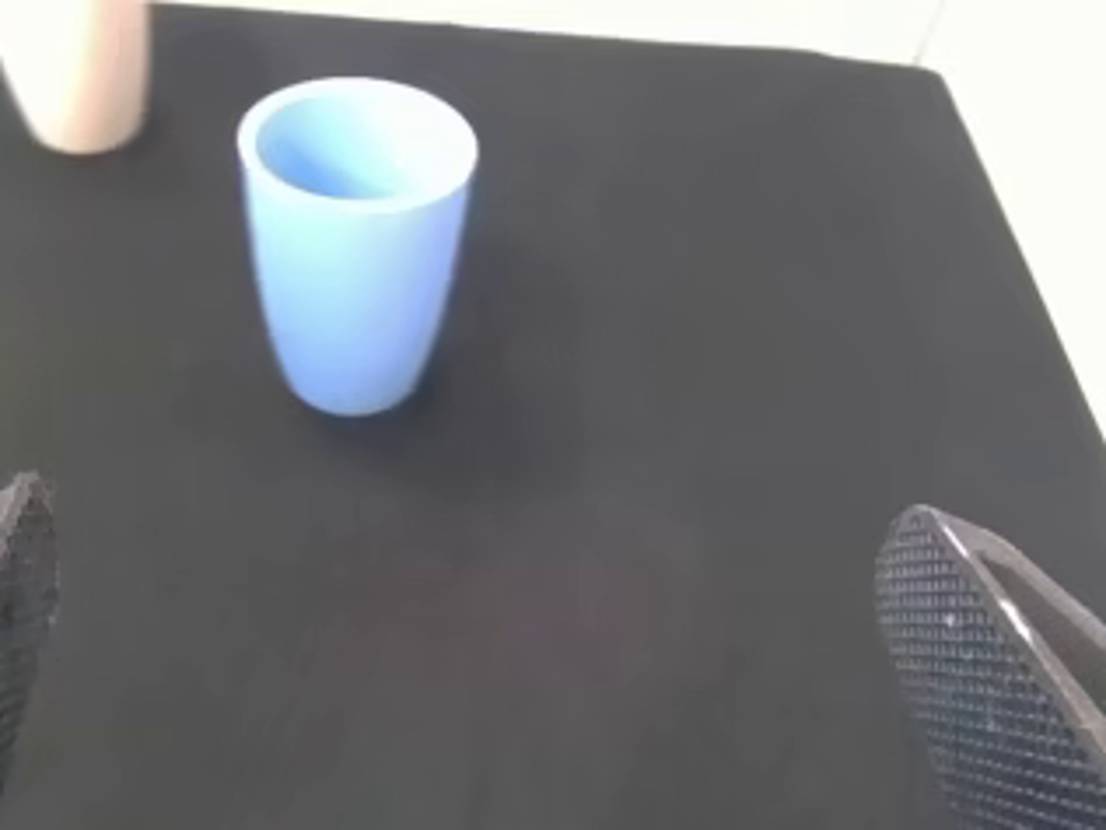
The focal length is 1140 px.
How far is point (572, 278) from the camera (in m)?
0.506
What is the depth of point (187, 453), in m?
0.428
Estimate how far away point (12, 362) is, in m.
0.455
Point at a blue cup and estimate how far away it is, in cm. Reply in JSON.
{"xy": [355, 236], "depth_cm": 36.5}
